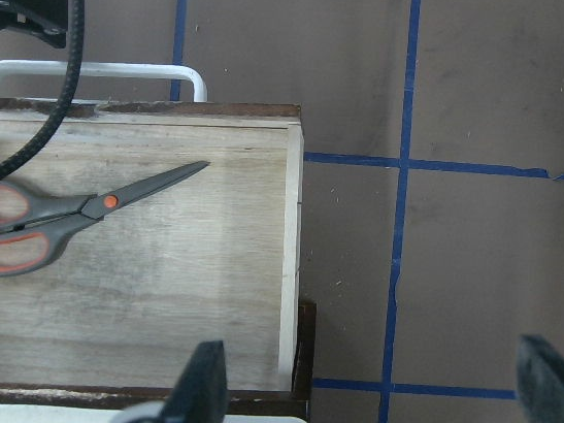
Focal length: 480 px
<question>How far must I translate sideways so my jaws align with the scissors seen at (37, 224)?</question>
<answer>left by 0.246 m</answer>
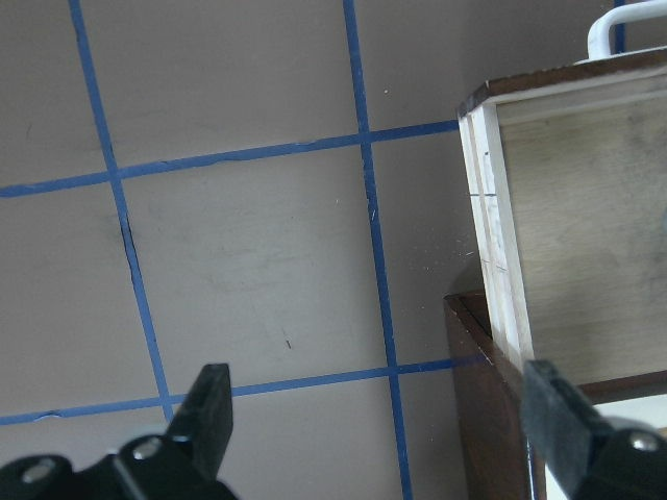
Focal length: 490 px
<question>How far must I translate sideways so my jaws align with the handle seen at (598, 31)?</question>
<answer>right by 0.143 m</answer>
